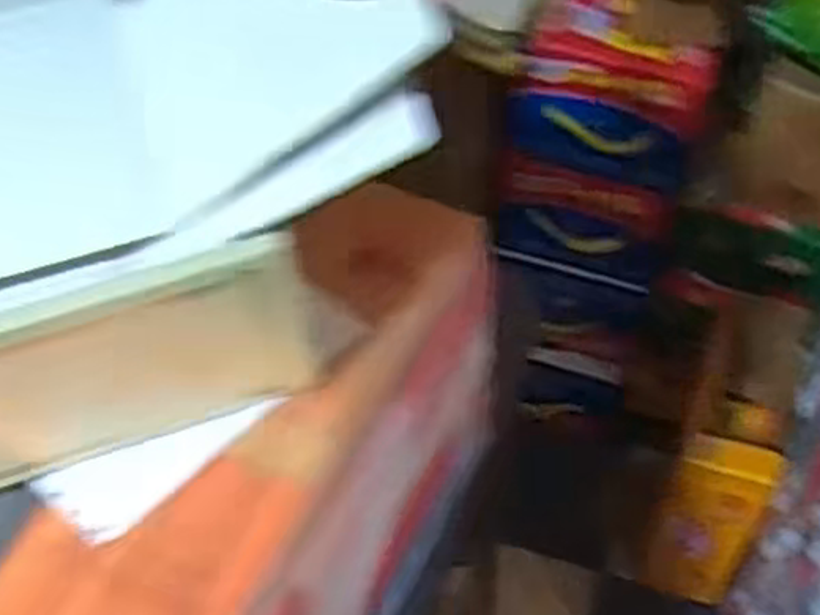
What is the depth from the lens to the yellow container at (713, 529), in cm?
134.1
